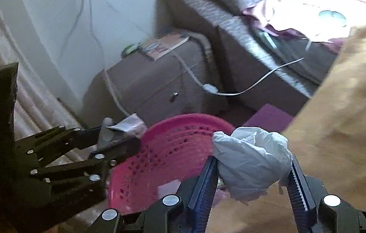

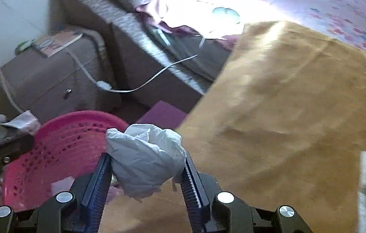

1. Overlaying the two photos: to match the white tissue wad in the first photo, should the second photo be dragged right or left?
right
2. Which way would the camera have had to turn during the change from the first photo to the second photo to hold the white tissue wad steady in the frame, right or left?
left
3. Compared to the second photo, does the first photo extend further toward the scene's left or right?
left
